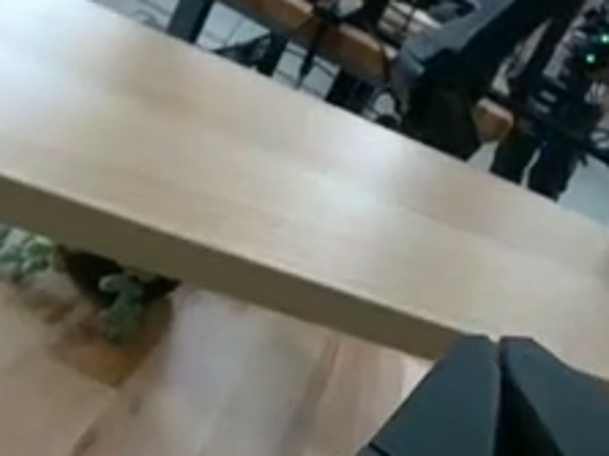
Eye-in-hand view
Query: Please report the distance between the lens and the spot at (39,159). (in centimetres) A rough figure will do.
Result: I'd estimate 23 cm.
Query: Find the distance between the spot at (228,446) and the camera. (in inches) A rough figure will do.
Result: 16 in from the camera.
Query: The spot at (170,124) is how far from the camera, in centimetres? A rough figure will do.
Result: About 29 cm.
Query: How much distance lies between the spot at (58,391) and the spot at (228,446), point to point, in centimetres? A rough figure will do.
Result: About 8 cm, straight-line.
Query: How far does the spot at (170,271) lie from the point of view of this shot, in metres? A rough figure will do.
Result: Its depth is about 0.23 m.
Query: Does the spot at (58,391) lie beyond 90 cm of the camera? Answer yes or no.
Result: No.
